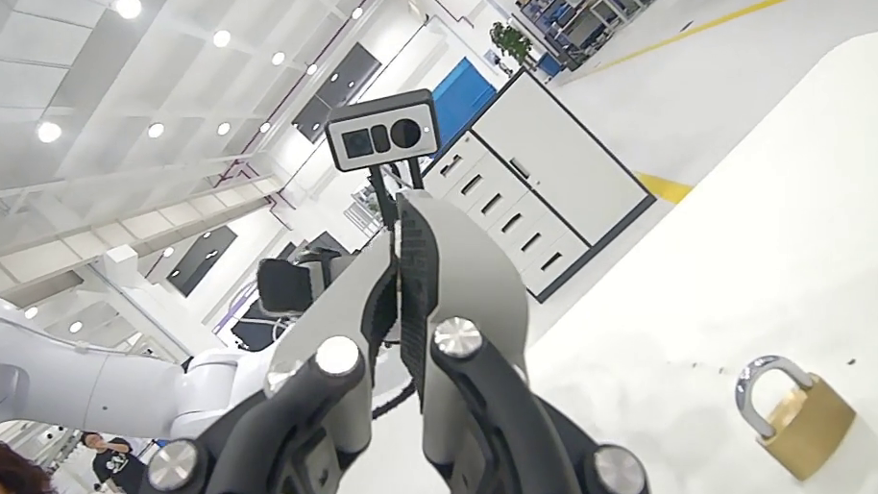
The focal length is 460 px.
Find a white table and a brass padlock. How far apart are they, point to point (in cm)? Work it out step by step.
White table: at (815, 179), depth ≈ 35.6 cm
Brass padlock: at (799, 413), depth ≈ 21.5 cm
Difference across the image ≈ 18.9 cm
Depth difference = 35.6 - 21.5 = 14.1 cm
Total distance = sqrt(difference across the image^2 + depth difference^2) = sqrt(18.9^2 + 14.1^2) = 23.6 cm
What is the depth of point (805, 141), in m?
0.395
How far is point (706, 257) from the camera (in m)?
0.402
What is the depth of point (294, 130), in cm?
644.7
